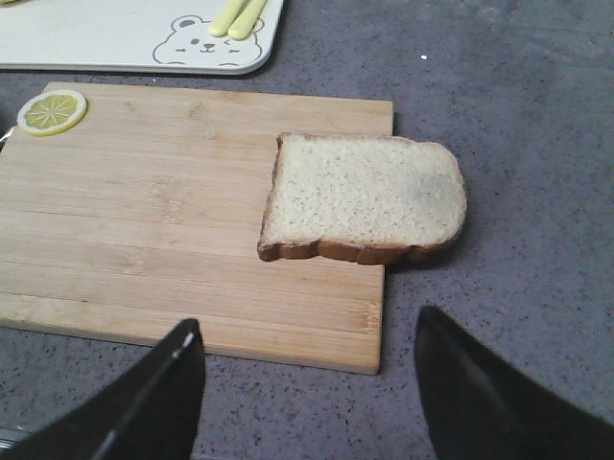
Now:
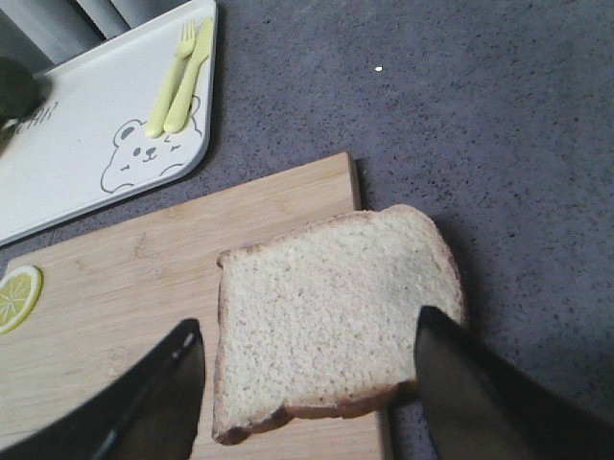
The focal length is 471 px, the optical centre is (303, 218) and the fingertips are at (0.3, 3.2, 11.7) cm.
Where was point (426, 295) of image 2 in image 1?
[442, 201]
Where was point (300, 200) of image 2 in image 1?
[348, 121]
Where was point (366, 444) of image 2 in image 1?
[371, 281]
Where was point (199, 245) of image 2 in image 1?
[253, 126]
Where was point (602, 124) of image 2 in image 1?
[572, 146]
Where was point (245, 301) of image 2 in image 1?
[298, 169]
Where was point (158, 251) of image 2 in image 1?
[213, 119]
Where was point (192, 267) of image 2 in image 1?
[244, 140]
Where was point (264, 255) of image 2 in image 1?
[319, 144]
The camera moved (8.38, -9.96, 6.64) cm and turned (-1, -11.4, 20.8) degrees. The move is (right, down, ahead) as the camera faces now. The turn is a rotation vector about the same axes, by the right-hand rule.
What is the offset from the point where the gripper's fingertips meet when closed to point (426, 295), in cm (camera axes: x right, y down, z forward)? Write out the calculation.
Match in image 1: (442, 201)
Lens distortion: small
Without the rotation = (442, 201) rotated by (1, 11.4, -20.8) degrees = (531, 121)
Parallax in y = 121 − 295 = -174 px
Pixels from centre = 121 − 218 = -97 px
Depth = (focal length × move down − pixels from centre × move ahead) / parallax = (471 × (-9.96) − (-97) × 6.64) / (-174) = (-4691.16 − (-644.08)) / (-174) = -4047.08 / (-174) = 23.3 cm
Right of the camera = (x − centre x) × depth / focal length = (426 − 303) × 23.3 / 471 = 6.1 cm
Down from the camera = (y − centre y) × depth / focal length = (295 − 218) × 23.3 / 471 = 3.8 cm
Offset = (right, down, depth) − fingertips = (6.1, 3.8, 23.3) − (0.3, 3.2, 11.7) = (5.8, 0.6, 11.6) cm
Would closing now pinch that exact spot? no
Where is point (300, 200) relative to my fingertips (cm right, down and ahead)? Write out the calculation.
Match in image 1: (348, 121)
Lens distortion: small
Without the rotation = (348, 121) rotated by (1, 11.4, -20.8) degrees = (403, 82)
Parallax in y = 82 − 200 = -118 px
Pixels from centre = 82 − 218 = -136 px
Depth = (focal length × move down − pixels from centre × move ahead) / parallax = (471 × (-9.96) − (-136) × 6.64) / (-118) = (-4691.16 − (-903.04)) / (-118) = -3788.12 / (-118) = 32.1 cm
Right of the camera = (x − centre x) × depth / focal length = (300 − 303) × 32.1 / 471 = -0.2 cm
Down from the camera = (y − centre y) × depth / focal length = (200 − 218) × 32.1 / 471 = -1.2 cm
Offset = (right, down, depth) − fingertips = (-0.2, -1.2, 32.1) − (0.3, 3.2, 11.7) = (-0.5, -4.4, 20.4) cm
Would closing now pinch that exact spot? no
